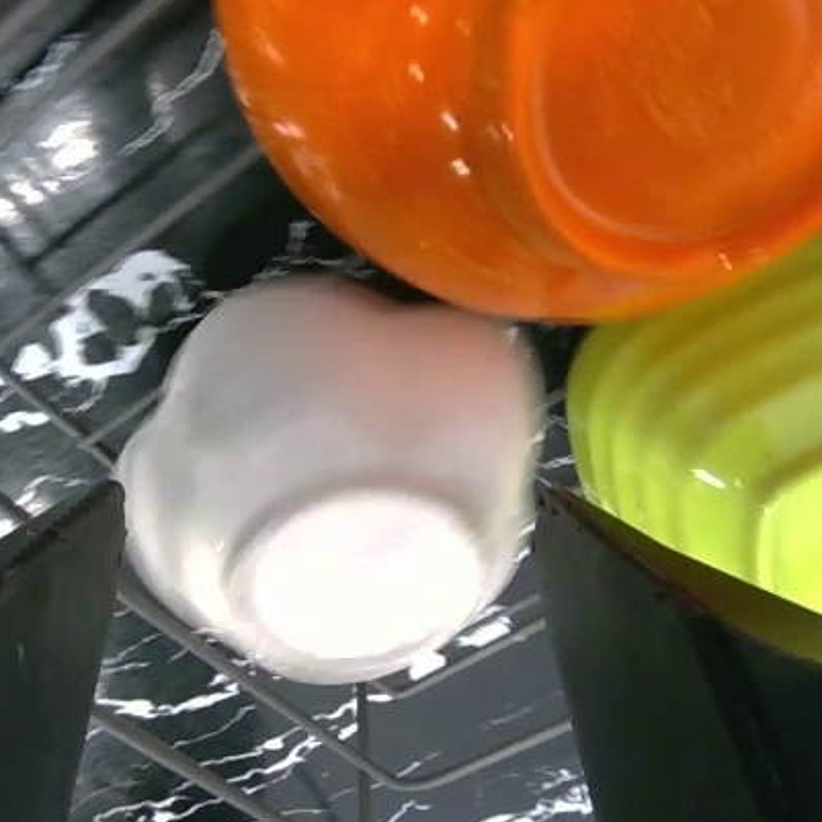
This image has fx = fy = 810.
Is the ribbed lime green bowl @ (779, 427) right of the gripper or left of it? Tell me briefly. Hmm, right.
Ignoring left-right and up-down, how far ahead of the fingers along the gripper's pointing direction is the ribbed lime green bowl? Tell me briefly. About 0.01 m along the axis.
